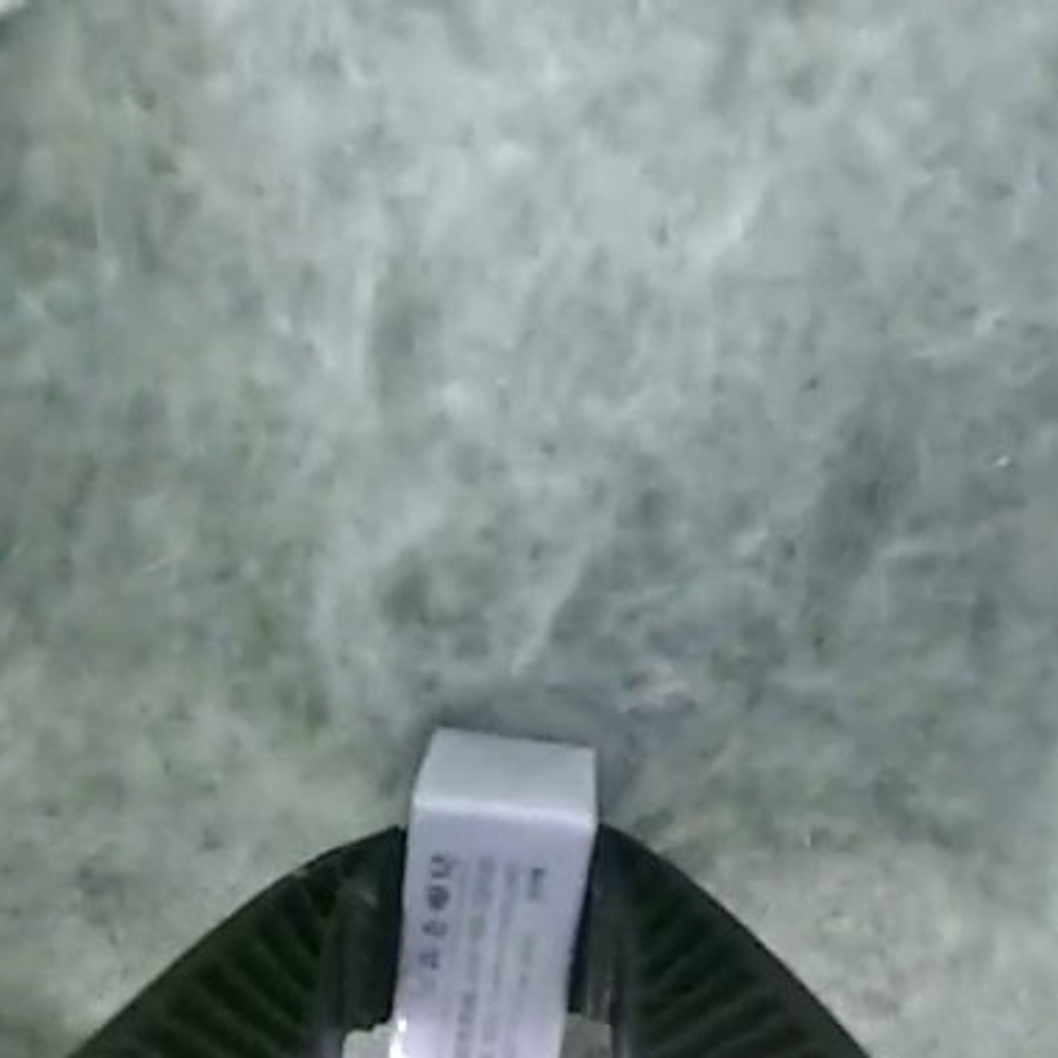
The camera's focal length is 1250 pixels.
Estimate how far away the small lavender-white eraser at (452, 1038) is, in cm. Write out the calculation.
True size: about 1.6 cm
Opposite edges: (393, 1030), (559, 1054)
Size in pixels = sqrt((559 - 393)^2 + (1054 - 1030)^2) = 168 px
Distance = focal length * true size / size in pixels = 1250 * 1.6 / 168 = 11.9 cm
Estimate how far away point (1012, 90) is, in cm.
10.2
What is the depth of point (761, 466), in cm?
11.3
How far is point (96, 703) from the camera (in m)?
0.12
